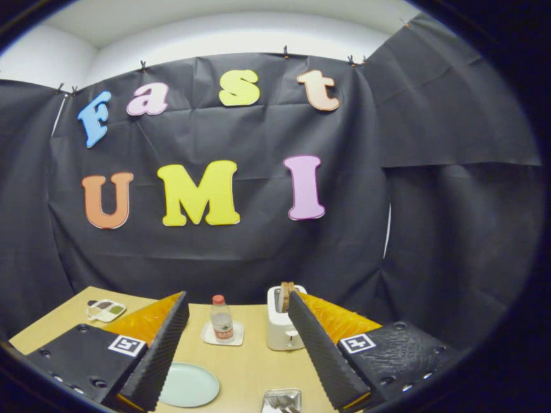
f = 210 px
viewer distance to the coaster at column 236, row 338: 20.2 in.
distance camera to the spot at column 173, row 135: 30.4 in.
the spot at column 210, row 69 distance from viewpoint: 30.4 in.
distance the spot at column 292, row 131 to the spot at column 173, row 135: 20.9 in.
the spot at column 292, row 131 camera distance: 33.4 in.
depth of the spot at column 324, row 208: 34.6 in.
measured depth of the spot at column 170, row 277: 31.4 in.
